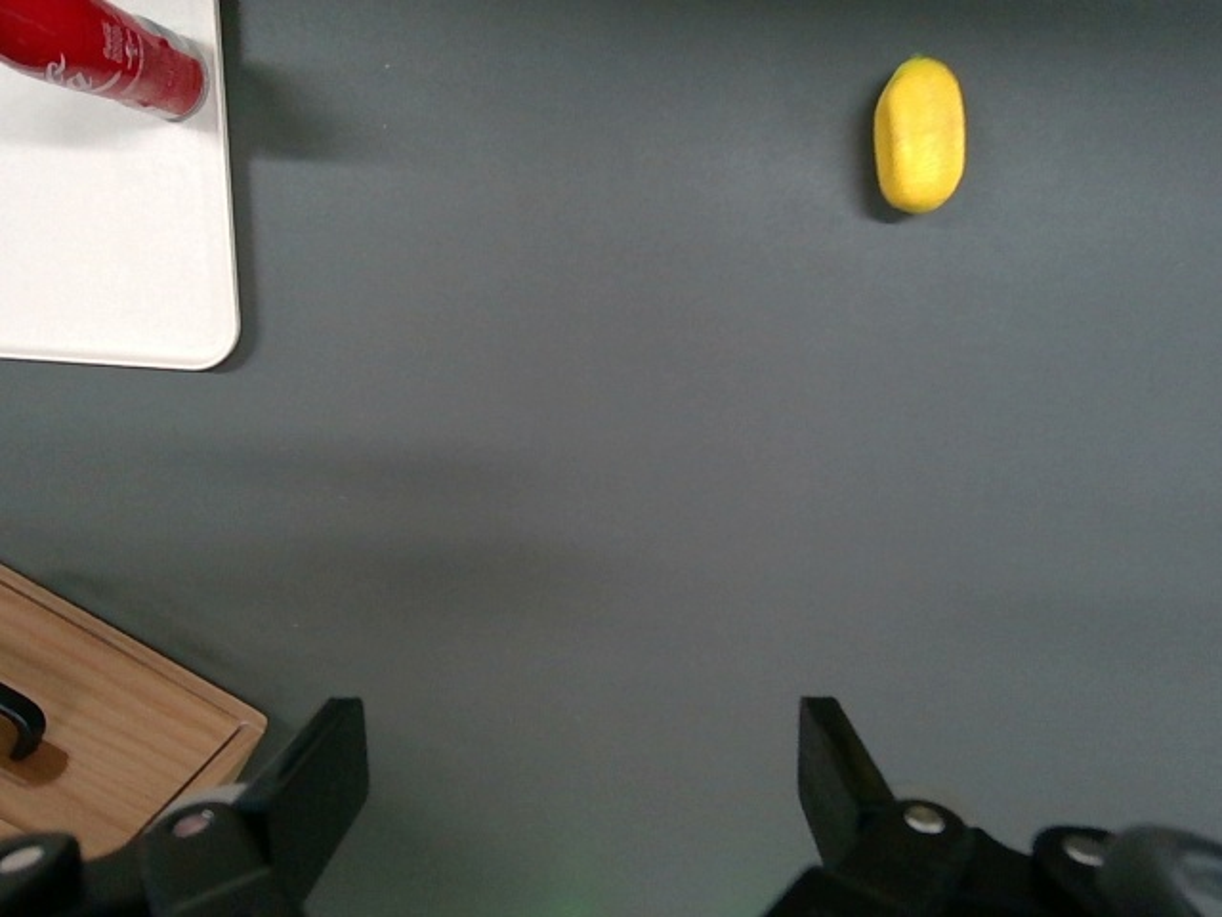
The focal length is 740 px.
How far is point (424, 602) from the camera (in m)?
0.549
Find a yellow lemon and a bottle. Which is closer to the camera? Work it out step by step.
Yellow lemon: pixel (919, 115), depth ≈ 41.7 cm
Bottle: pixel (86, 46), depth ≈ 36.0 cm
Comparison: 36.0 < 41.7
Answer: bottle
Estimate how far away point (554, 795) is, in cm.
58.7
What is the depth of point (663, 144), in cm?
46.5
